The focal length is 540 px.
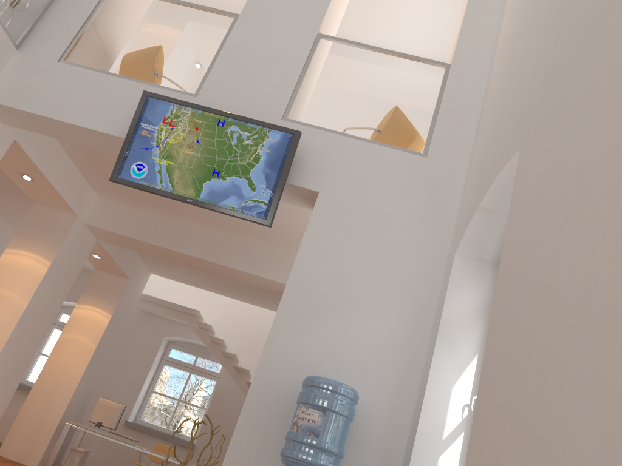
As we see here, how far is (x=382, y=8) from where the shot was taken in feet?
24.7

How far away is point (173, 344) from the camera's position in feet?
35.0

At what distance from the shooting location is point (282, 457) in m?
3.23

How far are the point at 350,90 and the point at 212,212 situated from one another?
7.87ft

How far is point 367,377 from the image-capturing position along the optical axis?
148 inches

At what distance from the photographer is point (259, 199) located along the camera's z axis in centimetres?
426

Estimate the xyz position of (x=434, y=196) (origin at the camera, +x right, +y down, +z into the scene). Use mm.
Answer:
(1006, -301, 4408)

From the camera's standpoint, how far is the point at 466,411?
3.38 m

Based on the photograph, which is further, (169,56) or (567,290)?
(169,56)

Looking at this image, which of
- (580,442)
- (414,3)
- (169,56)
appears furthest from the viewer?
(414,3)

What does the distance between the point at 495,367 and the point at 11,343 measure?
5964 mm

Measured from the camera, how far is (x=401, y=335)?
12.8ft

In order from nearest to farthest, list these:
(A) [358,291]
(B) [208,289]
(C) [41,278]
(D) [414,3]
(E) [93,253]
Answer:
(A) [358,291] < (C) [41,278] < (D) [414,3] < (E) [93,253] < (B) [208,289]

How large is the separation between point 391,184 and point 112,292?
234 inches

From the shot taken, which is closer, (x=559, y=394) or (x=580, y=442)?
(x=580, y=442)

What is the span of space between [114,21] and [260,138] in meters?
2.19

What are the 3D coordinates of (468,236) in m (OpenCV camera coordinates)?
(1.08, 0.03, 3.69)

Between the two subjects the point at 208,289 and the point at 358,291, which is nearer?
the point at 358,291

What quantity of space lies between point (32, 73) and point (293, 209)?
2.78 meters

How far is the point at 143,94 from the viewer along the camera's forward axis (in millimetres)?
4503

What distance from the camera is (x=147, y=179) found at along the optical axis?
436 cm

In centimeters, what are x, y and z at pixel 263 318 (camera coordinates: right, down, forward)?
(-92, 168, 1055)

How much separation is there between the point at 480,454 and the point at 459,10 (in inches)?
262
